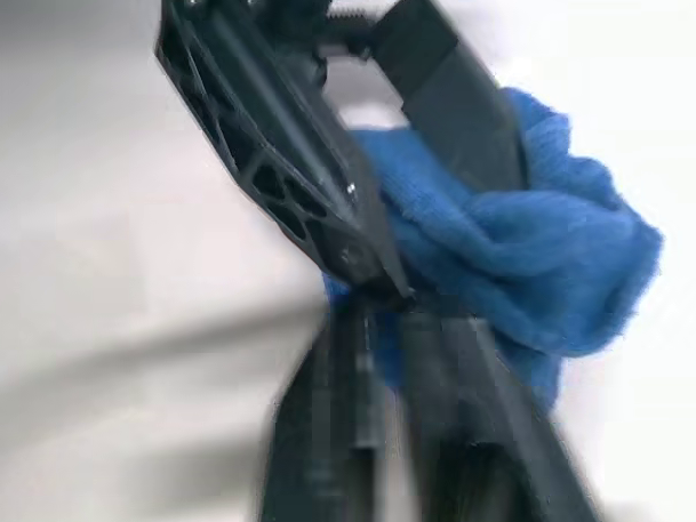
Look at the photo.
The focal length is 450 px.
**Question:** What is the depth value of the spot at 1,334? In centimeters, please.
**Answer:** Its depth is about 11.4 centimeters.

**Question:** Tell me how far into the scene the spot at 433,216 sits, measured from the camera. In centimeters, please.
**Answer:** 10.3 centimeters from the camera.

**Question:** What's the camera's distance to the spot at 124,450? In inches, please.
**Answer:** It's 4.2 inches away.

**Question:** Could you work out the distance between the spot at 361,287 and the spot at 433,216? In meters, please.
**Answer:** Just about 0.024 meters.

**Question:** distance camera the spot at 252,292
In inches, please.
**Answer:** That's 5.0 inches.

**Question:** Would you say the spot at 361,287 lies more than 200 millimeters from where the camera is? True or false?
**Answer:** False

